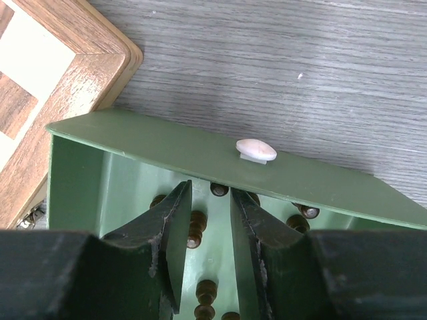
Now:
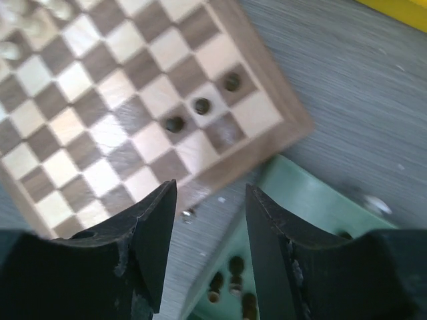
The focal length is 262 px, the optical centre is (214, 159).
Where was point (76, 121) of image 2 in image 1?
out of view
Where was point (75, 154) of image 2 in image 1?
out of view
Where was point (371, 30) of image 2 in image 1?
out of view
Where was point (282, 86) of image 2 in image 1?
out of view
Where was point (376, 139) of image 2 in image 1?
[251, 42]
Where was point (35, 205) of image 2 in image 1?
out of view
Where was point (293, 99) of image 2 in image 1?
[77, 12]
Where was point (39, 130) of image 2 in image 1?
out of view
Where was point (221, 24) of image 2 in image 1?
out of view
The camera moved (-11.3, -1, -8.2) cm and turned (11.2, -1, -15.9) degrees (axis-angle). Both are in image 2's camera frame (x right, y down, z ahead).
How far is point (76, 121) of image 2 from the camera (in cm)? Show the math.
Same point in image 1: out of view, so can't triangulate
Estimated depth ≈ 24.5 cm
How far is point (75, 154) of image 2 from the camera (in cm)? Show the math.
Same point in image 1: out of view, so can't triangulate
Estimated depth ≈ 24.9 cm
